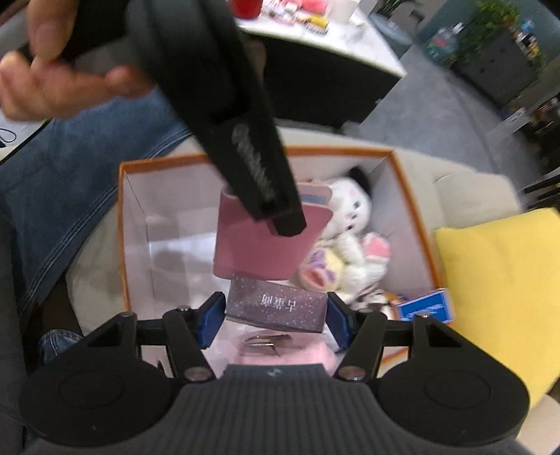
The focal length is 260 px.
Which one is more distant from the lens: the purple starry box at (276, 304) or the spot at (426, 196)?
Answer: Between the spot at (426, 196) and the purple starry box at (276, 304), the one that lies farther from the camera is the spot at (426, 196).
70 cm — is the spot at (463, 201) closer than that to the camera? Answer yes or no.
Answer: yes
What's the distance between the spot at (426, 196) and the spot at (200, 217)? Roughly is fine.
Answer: Between the spot at (426, 196) and the spot at (200, 217), the distance is 40 cm.
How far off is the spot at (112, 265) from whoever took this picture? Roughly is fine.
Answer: The picture puts the spot at (112, 265) at a depth of 27 cm.
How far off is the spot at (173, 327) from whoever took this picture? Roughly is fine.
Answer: The depth at the spot at (173, 327) is 8 cm.
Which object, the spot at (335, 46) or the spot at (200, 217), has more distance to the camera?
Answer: In this photo, of the spot at (335, 46) and the spot at (200, 217), the more distant one is the spot at (335, 46).
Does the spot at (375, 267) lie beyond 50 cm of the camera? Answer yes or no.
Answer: no
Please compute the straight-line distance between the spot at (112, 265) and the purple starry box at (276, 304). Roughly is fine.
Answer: The distance of the spot at (112, 265) from the purple starry box at (276, 304) is about 26 cm.
